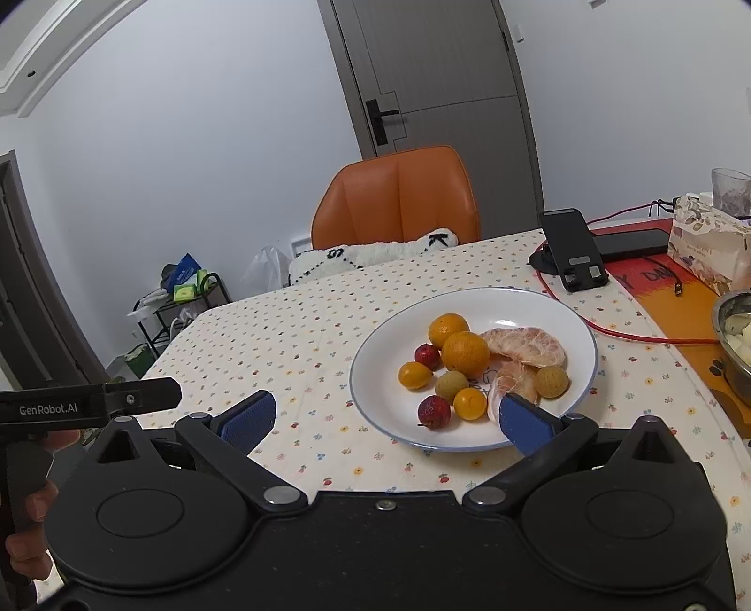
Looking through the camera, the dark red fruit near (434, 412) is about 25 cm away.
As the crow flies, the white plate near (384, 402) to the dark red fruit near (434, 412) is 5 cm.
